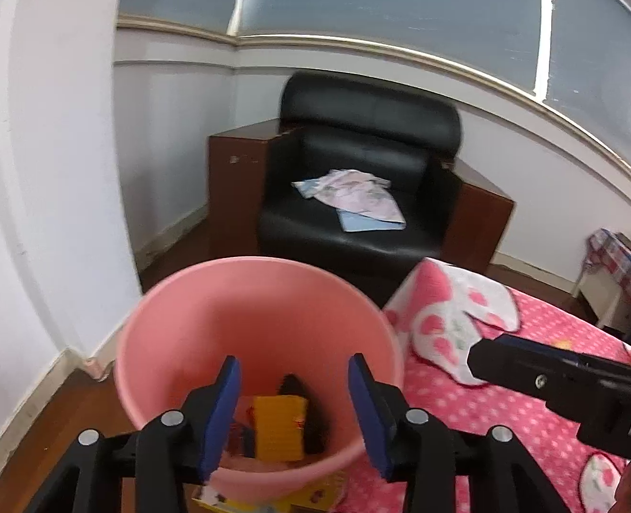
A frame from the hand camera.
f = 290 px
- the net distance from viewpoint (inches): net not found
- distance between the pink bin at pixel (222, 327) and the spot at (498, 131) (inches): 61
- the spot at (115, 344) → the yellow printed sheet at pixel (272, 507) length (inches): 26
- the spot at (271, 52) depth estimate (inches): 48
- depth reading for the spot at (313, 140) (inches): 46
